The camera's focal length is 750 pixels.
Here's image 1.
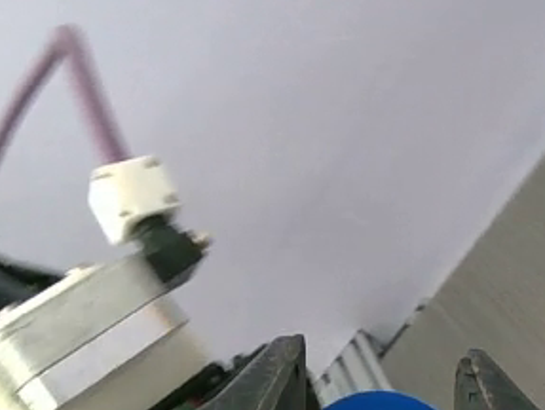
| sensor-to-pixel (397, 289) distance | 0.907 m. |
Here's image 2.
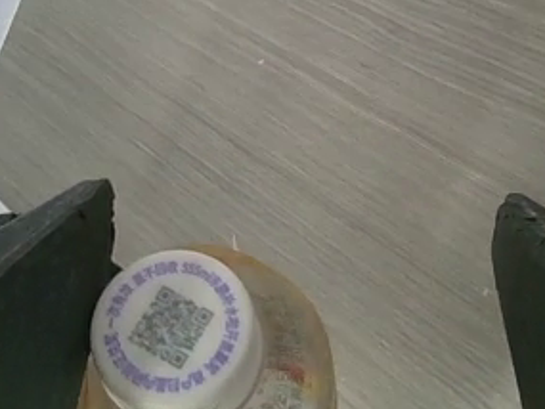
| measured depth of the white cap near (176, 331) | 0.136 m. |
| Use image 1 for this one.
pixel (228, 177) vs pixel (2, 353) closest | Pixel (2, 353). |
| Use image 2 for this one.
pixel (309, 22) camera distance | 0.458 m. |
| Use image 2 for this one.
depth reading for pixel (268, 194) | 0.474 m. |
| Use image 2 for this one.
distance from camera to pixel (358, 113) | 0.436 m. |
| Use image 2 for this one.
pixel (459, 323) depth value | 0.398 m. |
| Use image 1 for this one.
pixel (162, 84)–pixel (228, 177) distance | 0.119 m. |
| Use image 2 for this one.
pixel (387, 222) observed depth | 0.424 m. |
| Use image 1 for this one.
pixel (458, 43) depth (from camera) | 0.809 m. |
